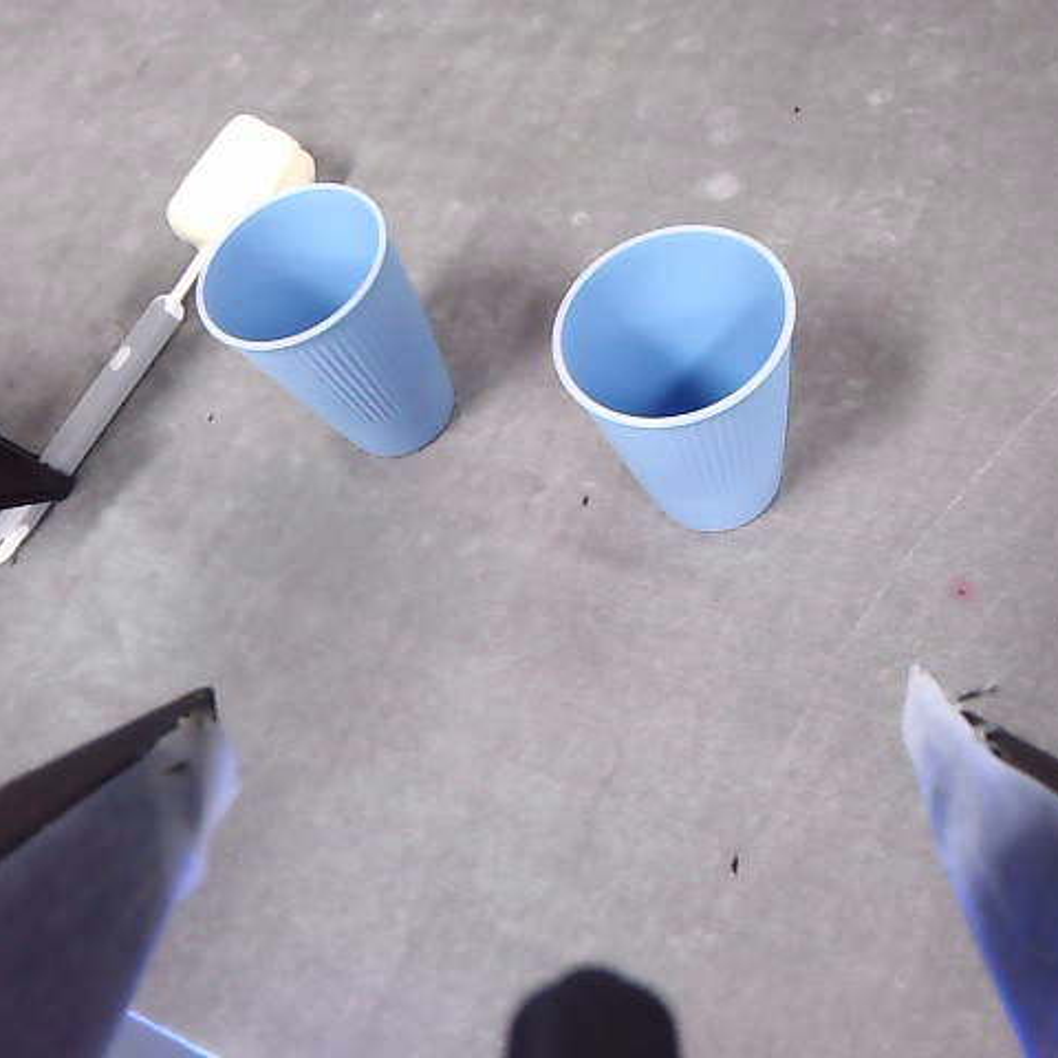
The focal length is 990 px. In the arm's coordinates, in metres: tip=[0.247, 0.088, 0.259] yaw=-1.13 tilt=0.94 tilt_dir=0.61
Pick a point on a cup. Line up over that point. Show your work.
Cup: pixel (675, 329)
Where the gripper would land: (733, 969)
Error right in the picture ≈ 0.001 m
Error up in the picture ≈ 0.220 m
Picture right, in the arm's axes = (cos(yaw), sin(yaw)) = (cos(-1.13), sin(-1.13)) = (0.427, -0.904)
Picture up, in the arm's axes = (-sin(yaw), cos(yaw)) = (0.904, 0.427)
Move = error right × picture right + error up × picture up = 0.001 × (0.427, -0.904) + 0.220 × (0.904, 0.427) = (0.199, 0.093) m
Goal = tip + move = (0.247, 0.088) + (0.199, 0.093) = (0.446, 0.181) m
Length of the move = √(0.199² + 0.093²) = 0.220 m
Lined up before the move (within 0.02 m)? 0.220 ≥ 0.02, so no
